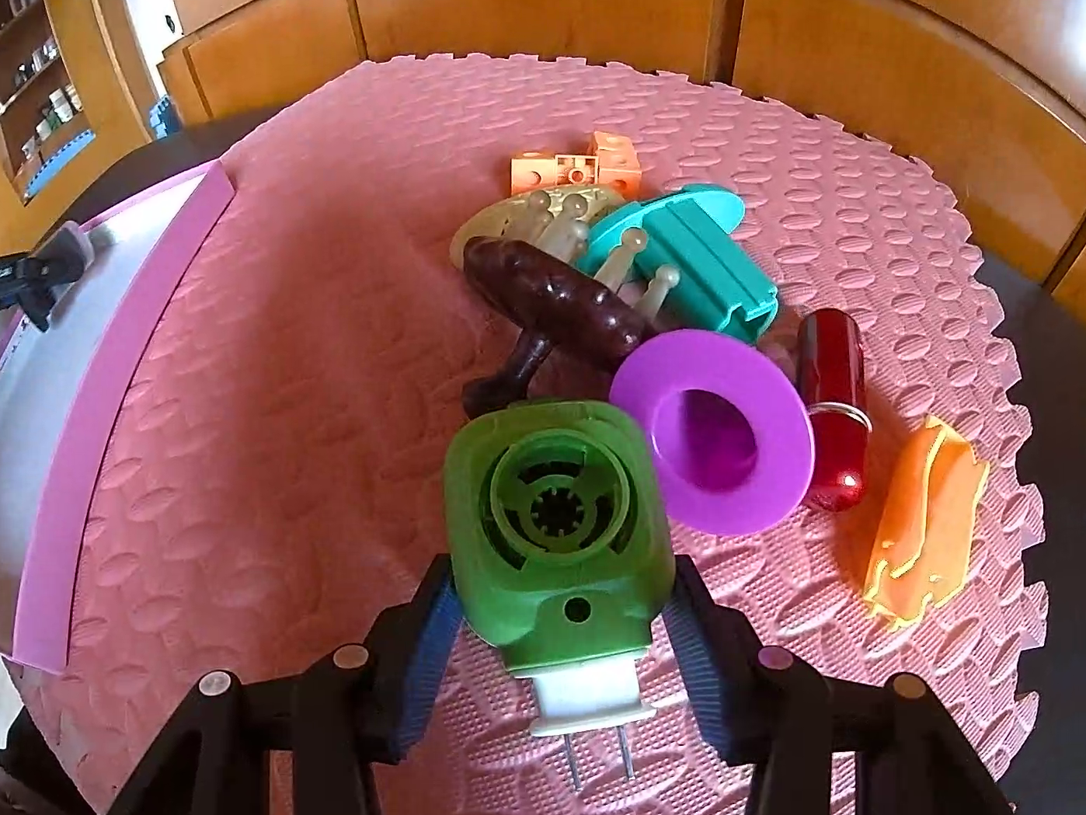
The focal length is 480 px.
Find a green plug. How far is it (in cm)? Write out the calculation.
Position in the image: (556, 520)
Endpoints: (455, 582), (671, 549)
Apparent span = sqrt((671 - 455)^2 + (582 - 549)^2) = 219 px
True span ≈ 4.6 cm
Depth = focal length * true span / apparent span = 480 * 4.6 / 219 = 10.1 cm
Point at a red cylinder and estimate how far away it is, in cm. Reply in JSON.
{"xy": [828, 363], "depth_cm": 13.2}
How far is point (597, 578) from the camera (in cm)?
9.2
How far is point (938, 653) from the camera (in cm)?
10.9
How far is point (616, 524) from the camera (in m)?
0.10
